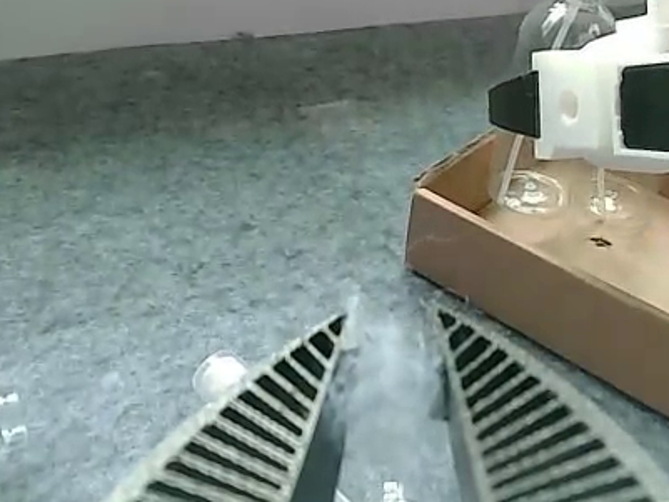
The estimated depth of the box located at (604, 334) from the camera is 26.8 centimetres.
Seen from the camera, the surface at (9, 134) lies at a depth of 38.0 centimetres.
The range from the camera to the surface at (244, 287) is 30.9 centimetres.
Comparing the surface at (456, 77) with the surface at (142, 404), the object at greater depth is the surface at (456, 77).
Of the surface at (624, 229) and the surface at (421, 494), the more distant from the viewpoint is the surface at (624, 229).
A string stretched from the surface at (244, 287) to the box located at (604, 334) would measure 14.1 centimetres.
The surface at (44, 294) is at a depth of 29.8 centimetres.
